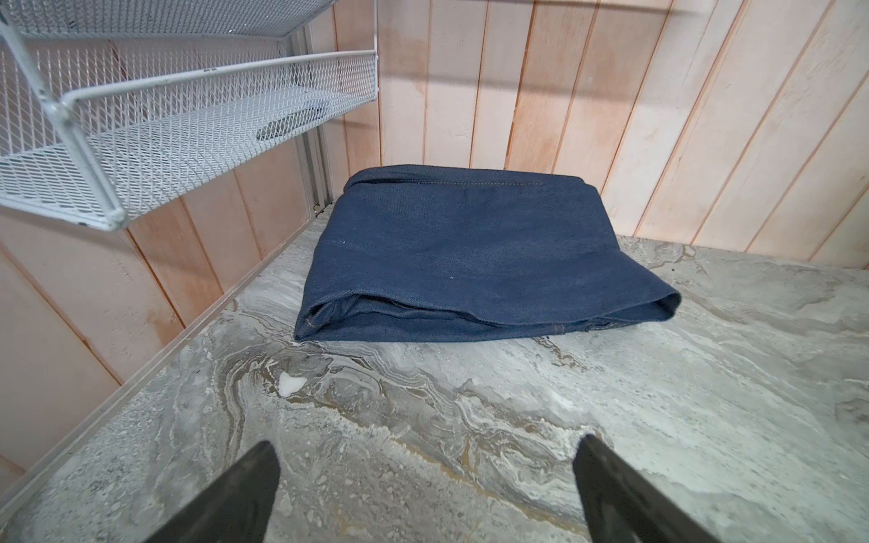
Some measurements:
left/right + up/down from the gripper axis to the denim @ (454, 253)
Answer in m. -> 0.028 metres to the right, 0.031 metres down
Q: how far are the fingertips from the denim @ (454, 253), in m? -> 0.227 metres
